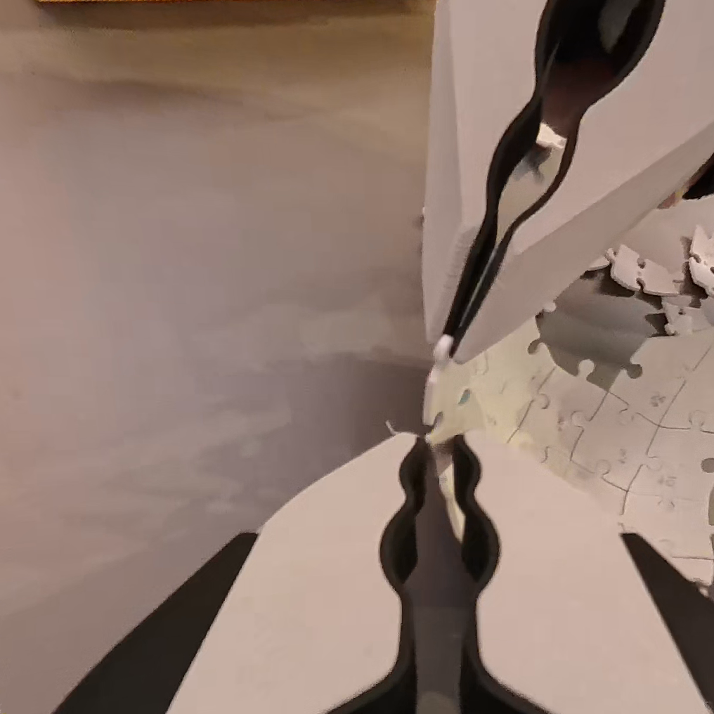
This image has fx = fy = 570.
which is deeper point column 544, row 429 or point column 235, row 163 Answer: Point column 235, row 163
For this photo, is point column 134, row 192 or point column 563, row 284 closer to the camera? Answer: Point column 563, row 284
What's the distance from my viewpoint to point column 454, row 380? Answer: 5.7 inches
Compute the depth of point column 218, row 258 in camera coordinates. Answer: 8.2 inches
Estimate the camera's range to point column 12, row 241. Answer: 7.5 inches
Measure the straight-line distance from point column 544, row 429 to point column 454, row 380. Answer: 2.8 inches
